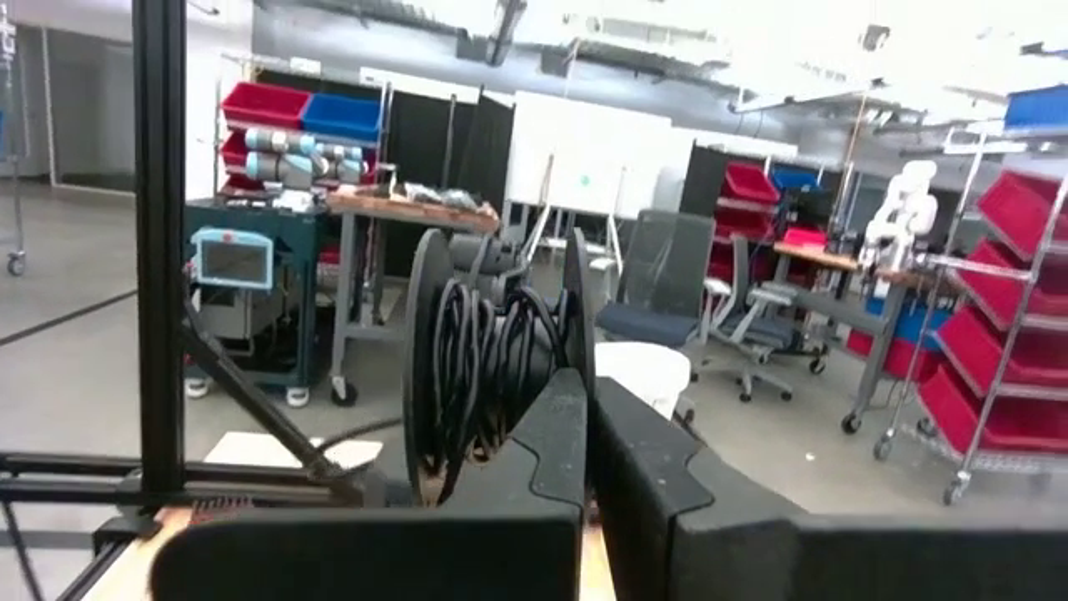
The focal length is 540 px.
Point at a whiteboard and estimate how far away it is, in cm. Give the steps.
Location: (603, 141)
Endpoints: (577, 210), (594, 106)
Span in the image = √((594 - 577)² + (210 - 106)²) = 105 px
Physical span ≈ 91.8 cm
Depth = focal length · physical span / span in the image = 540 · 91.8 / 105 = 472.1 cm
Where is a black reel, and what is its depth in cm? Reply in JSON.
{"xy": [531, 328], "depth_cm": 12.6}
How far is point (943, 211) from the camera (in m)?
2.90
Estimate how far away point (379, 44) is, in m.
5.11
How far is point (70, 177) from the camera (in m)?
5.22
